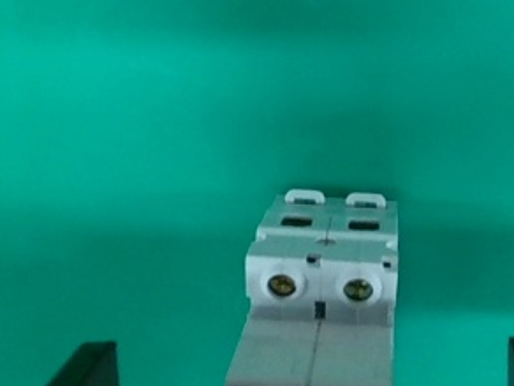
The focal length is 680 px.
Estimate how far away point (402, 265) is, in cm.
20.3
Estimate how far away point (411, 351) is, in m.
0.211
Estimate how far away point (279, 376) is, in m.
0.140
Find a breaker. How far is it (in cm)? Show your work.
Position in the image: (308, 385)
Edges: (234, 355), (390, 363)
Size in pixels = sqrt((390 - 234)^2 + (363 - 355)^2) = 156 px
Actual size ≈ 3.3 cm
Depth = focal length * actual size / size in pixels = 680 * 3.3 / 156 = 14.4 cm
